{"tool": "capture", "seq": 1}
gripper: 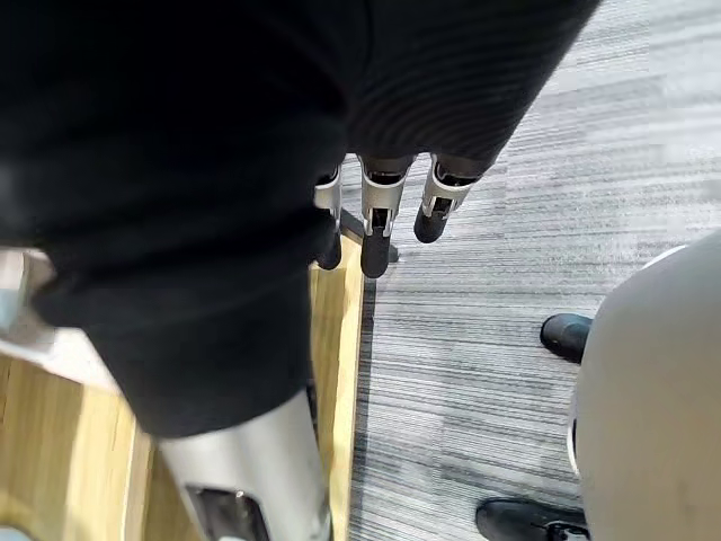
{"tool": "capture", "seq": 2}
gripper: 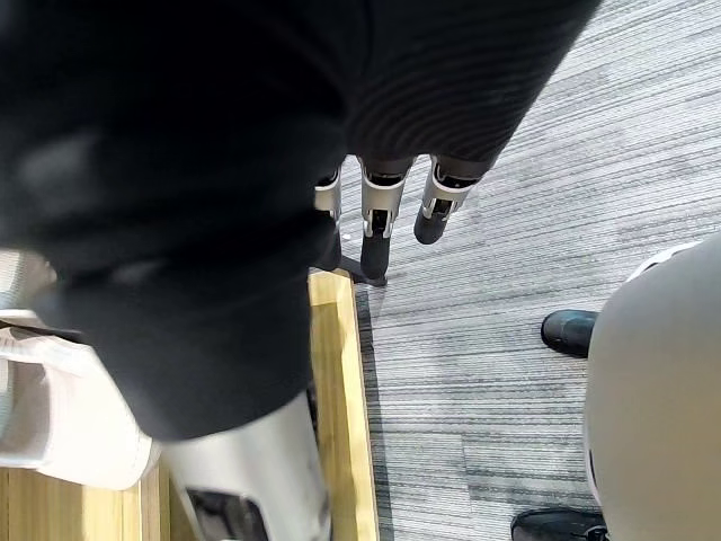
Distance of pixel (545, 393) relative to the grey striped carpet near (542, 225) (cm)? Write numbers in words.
Twenty-five centimetres.
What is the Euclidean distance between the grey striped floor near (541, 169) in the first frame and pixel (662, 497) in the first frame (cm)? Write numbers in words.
Fifty-three centimetres.
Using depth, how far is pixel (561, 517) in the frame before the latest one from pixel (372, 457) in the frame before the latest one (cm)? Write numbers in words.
Twenty-nine centimetres.
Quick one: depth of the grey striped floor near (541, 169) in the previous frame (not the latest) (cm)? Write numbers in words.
Fifty-four centimetres.
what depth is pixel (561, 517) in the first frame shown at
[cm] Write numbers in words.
Forty-six centimetres.
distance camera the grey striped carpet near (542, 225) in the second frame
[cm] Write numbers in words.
Fifty-two centimetres.
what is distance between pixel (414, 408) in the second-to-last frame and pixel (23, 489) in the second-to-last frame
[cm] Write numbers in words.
Fifty centimetres.
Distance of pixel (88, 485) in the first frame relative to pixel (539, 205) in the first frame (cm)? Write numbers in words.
Sixty-three centimetres.
